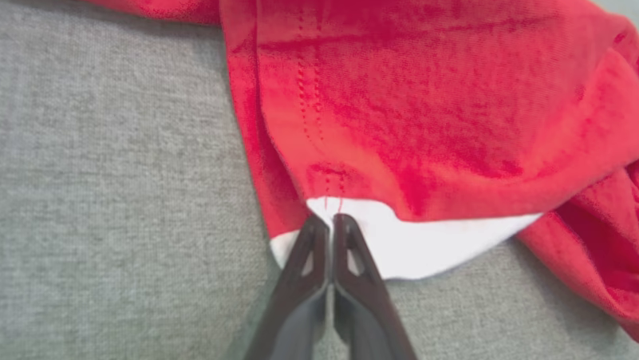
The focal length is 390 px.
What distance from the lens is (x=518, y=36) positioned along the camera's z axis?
4.74 inches

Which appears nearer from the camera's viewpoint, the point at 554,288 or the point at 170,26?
the point at 170,26

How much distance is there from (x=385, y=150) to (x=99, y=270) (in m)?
0.084

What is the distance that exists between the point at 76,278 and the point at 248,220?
1.58 inches

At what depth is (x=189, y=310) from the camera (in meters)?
0.085

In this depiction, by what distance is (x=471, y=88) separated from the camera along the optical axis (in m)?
0.121

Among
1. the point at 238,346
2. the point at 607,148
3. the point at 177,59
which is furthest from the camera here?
the point at 607,148

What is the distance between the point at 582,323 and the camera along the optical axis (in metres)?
0.144

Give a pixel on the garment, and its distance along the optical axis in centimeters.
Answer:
(430, 89), 12.1 centimeters

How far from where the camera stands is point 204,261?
9.1 cm

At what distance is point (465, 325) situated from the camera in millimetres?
118

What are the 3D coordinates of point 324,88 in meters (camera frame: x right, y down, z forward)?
(0.002, -0.028, 0.120)

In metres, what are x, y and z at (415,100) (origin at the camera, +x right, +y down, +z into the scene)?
(0.030, -0.024, 0.121)

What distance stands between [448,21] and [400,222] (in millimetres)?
61

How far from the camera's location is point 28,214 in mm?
79

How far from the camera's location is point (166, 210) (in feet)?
0.300

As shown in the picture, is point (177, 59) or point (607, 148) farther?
point (607, 148)

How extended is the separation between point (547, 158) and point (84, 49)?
14.1 centimetres
